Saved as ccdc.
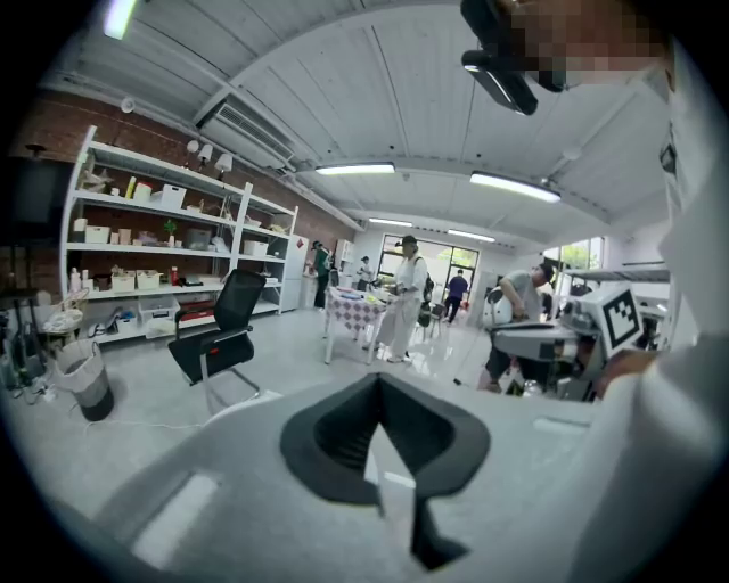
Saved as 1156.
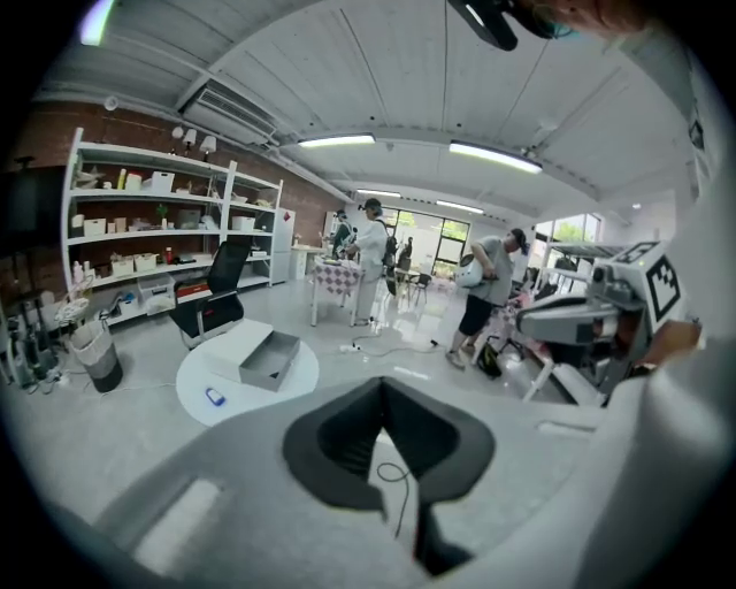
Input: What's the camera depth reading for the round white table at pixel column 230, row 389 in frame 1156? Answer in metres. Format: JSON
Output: {"answer_m": 0.43}
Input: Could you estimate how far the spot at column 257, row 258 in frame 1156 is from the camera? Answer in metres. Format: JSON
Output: {"answer_m": 2.72}
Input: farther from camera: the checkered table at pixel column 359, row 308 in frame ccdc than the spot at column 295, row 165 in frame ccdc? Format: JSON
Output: {"answer": false}
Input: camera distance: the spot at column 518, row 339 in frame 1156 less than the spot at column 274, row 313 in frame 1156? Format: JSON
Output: {"answer": false}
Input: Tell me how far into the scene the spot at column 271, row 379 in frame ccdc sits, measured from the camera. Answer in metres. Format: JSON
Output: {"answer_m": 1.43}
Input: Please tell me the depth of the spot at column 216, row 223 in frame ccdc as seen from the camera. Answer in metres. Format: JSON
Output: {"answer_m": 2.03}
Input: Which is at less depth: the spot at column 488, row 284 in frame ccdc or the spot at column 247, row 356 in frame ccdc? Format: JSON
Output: {"answer": "spot at column 247, row 356 in frame ccdc"}
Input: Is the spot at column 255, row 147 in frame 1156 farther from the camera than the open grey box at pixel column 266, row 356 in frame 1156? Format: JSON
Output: {"answer": true}
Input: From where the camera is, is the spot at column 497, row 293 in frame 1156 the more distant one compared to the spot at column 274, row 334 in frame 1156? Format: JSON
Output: {"answer": true}
